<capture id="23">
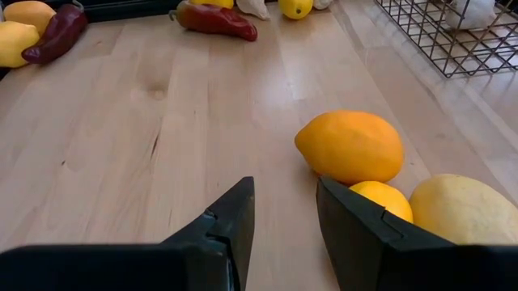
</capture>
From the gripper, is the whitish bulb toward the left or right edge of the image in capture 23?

right

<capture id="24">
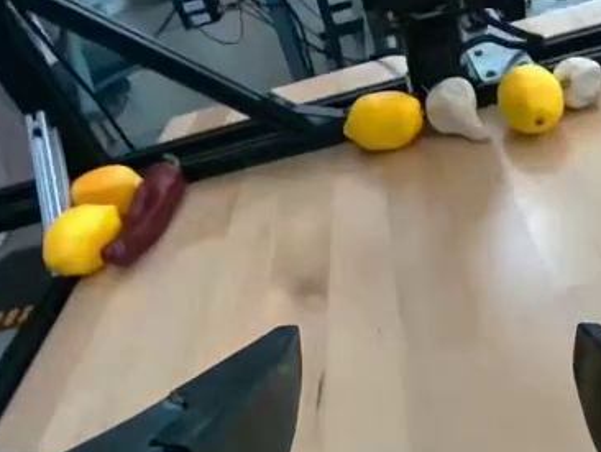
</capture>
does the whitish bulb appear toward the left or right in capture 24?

right

